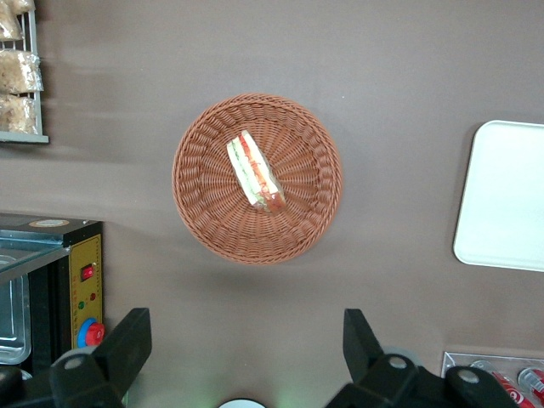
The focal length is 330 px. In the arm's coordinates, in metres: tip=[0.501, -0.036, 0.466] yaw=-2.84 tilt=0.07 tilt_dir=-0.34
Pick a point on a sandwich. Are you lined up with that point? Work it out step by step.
Sandwich: at (255, 171)
Spot straight below the gripper: (279, 205)
Gap right in the image ≈ -0.034 m
Gap up in the image ≈ 0.065 m
Image right, in the arm's axes = (cos(yaw), sin(yaw)) = (cos(-2.84), sin(-2.84)) = (-0.955, -0.297)
Image up, in the arm's axes = (-sin(yaw), cos(yaw)) = (0.297, -0.955)
Move = gap right · image right + gap up · image up = -0.034 · (-0.955, -0.297) + 0.065 · (0.297, -0.955) = (0.052, -0.052) m
Goal = tip + move = (0.501, -0.036) + (0.052, -0.052) = (0.553, -0.088) m
Distance to move = √(0.052² + (-0.052)²) = 0.074 m
Lined up (within 0.02 m)? 0.074 ≥ 0.02, so no
